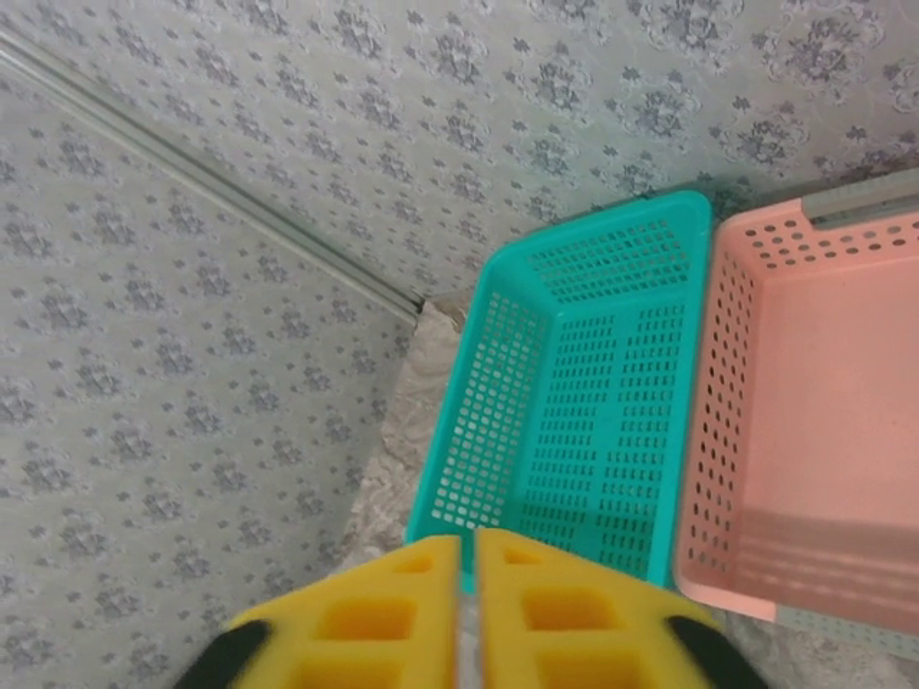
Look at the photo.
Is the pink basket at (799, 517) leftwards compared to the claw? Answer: no
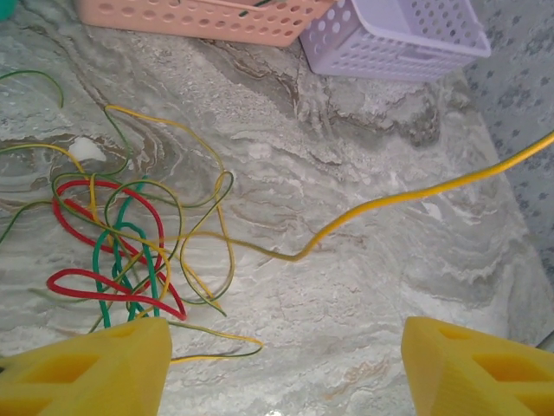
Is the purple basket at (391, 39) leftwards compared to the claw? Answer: no
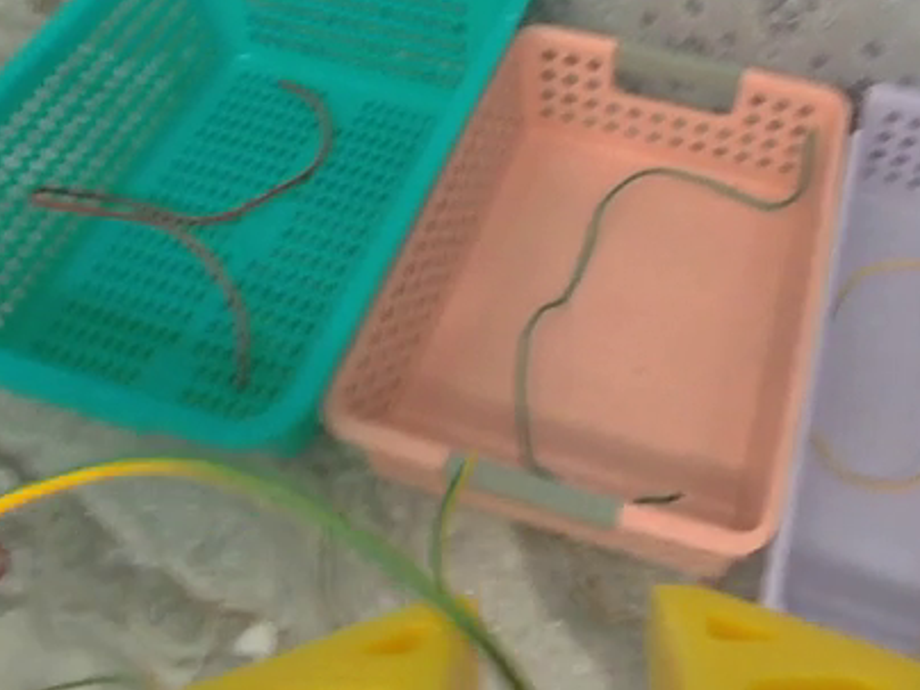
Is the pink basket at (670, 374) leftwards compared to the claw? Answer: no
